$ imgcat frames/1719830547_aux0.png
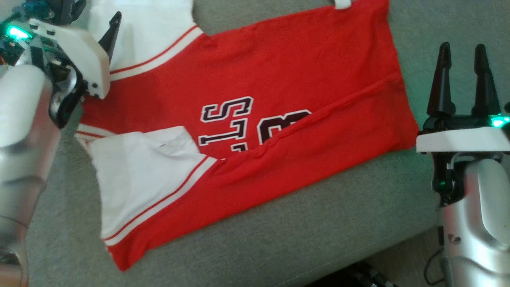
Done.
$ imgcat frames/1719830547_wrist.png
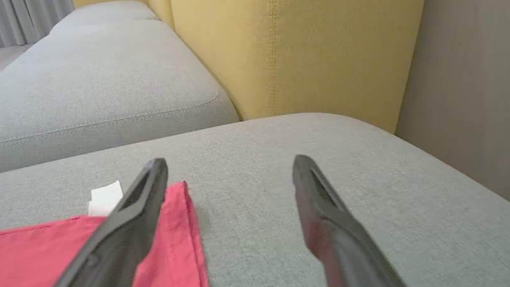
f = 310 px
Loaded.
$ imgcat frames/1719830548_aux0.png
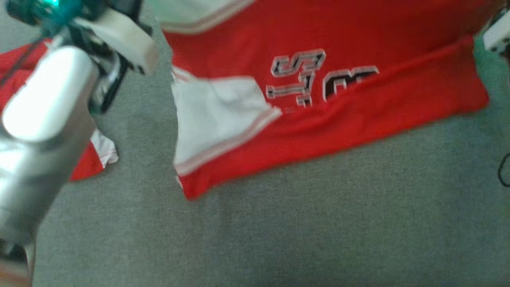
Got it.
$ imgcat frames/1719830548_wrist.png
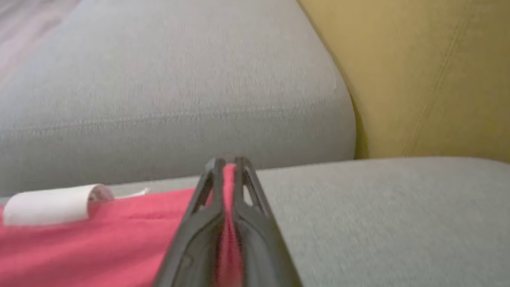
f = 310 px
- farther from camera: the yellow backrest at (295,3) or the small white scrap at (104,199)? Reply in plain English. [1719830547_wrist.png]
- The yellow backrest is deeper.
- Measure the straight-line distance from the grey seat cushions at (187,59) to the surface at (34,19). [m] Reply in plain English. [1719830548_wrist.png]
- Just about 1.75 m.
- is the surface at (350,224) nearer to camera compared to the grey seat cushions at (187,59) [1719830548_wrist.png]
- yes
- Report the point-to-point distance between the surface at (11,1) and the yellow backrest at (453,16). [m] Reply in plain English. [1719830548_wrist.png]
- That's roughly 2.58 m.
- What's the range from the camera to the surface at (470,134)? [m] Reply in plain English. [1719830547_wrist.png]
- Looks like 0.55 m.
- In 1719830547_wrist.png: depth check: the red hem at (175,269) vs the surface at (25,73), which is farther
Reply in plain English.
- That would be the surface at (25,73).
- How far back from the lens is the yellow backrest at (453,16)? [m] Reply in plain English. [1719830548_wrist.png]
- Close to 0.31 m.
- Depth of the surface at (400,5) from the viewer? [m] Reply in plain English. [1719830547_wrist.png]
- That's 0.52 m.
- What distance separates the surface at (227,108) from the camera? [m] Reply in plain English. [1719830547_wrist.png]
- Roughly 0.60 m from the viewpoint.
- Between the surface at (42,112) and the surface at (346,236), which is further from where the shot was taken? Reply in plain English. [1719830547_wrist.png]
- It would be the surface at (42,112).
